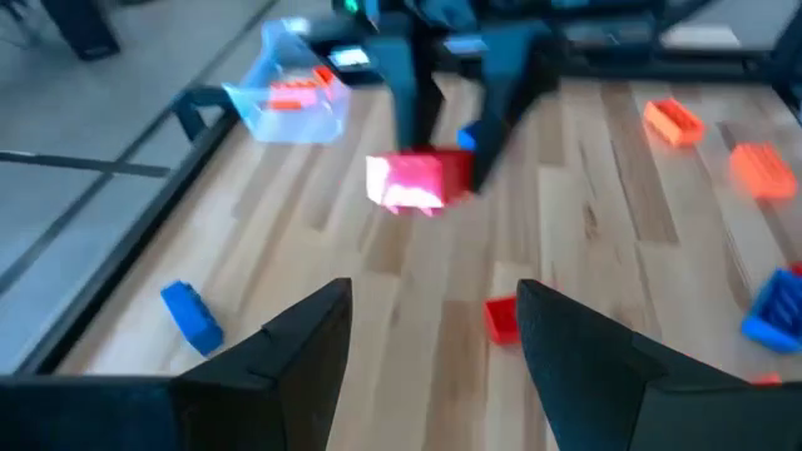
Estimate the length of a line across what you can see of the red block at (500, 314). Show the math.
True span ≈ 3.7 cm
Endpoints: (499, 298), (504, 344)
Span in the image = √((504 - 499)² + (344 - 298)²) = 46 px
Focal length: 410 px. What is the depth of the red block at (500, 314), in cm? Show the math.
Distance = focal length × true span / span in the image = 410 × 3.7 / 46 = 33.0 cm
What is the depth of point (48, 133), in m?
2.18
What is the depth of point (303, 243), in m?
0.42
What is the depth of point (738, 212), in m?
0.41
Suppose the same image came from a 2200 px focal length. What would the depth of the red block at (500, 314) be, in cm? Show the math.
Distance = focal length × true span / span in the image = 2200 × 3.7 / 46 = 177.0 cm
